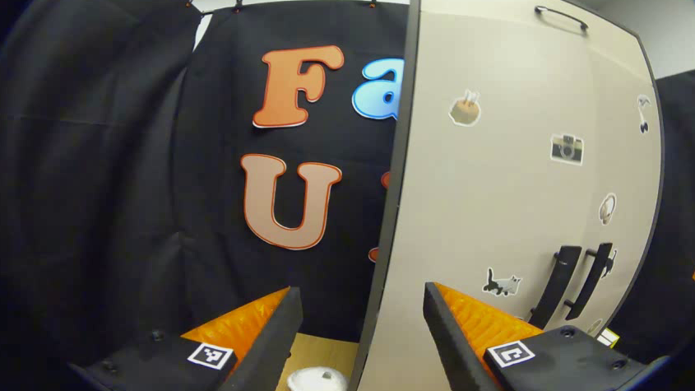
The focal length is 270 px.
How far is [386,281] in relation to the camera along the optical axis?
333 mm

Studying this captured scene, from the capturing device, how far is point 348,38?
2.273 ft

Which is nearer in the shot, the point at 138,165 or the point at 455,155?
the point at 455,155

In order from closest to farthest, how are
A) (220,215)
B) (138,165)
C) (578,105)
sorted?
(578,105)
(138,165)
(220,215)

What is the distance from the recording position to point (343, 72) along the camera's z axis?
27.58 inches

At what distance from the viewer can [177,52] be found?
0.655m

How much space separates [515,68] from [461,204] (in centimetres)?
21.2

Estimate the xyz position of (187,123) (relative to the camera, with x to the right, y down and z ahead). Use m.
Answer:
(-0.547, -0.257, 0.738)

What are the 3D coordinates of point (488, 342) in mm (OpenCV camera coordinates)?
(54, 68, 78)

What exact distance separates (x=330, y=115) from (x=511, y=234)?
23.53 inches

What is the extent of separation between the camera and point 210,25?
2.433 ft

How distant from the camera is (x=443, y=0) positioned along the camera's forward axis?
0.256m

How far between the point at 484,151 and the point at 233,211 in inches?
30.57

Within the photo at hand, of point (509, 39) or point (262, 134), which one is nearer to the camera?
point (509, 39)

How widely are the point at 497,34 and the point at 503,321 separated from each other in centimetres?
36.2

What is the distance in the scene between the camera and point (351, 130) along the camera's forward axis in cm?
71.1

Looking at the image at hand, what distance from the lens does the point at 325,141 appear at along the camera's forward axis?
0.728 meters

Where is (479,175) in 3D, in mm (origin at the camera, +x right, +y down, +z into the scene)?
(158, -24, 285)

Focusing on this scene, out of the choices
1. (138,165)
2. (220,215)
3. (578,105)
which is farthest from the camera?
(220,215)

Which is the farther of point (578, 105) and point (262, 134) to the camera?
point (262, 134)

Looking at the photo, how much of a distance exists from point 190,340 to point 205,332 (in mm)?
10

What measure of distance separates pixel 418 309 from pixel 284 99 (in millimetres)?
721

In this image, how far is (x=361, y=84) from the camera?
0.692 m
